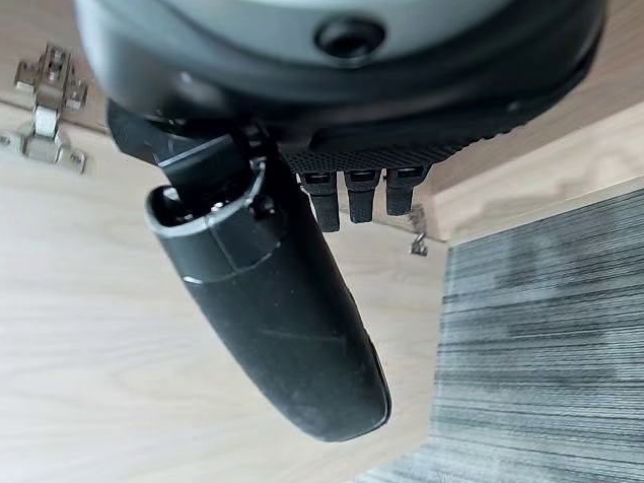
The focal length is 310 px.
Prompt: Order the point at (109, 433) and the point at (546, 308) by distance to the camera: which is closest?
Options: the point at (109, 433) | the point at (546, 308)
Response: the point at (109, 433)

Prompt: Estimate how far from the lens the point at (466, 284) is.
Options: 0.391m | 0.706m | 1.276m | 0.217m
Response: 0.706m

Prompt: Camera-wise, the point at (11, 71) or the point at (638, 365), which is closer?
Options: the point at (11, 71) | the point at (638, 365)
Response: the point at (11, 71)

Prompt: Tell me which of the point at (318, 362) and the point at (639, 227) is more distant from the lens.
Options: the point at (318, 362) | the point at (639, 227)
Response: the point at (639, 227)

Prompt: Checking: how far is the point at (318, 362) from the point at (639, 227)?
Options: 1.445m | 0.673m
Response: 0.673m

